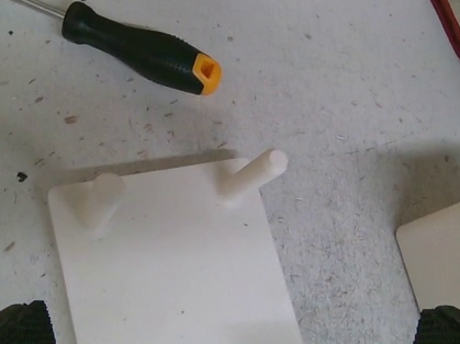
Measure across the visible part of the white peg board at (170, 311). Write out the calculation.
Real span ≈ 11.8 cm
Endpoints: (74, 331), (285, 289)
Apparent span = √((285 - 74)² + (331 - 289)²) = 215 px
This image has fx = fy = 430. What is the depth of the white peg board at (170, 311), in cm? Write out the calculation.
Depth = focal length × real span / apparent span = 430 × 11.8 / 215 = 23.6 cm
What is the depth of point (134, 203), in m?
0.23
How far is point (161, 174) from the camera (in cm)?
24.4
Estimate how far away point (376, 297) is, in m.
0.30
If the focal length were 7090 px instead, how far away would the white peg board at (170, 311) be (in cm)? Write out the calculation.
Depth = focal length × real span / apparent span = 7090 × 11.8 / 215 = 389.1 cm
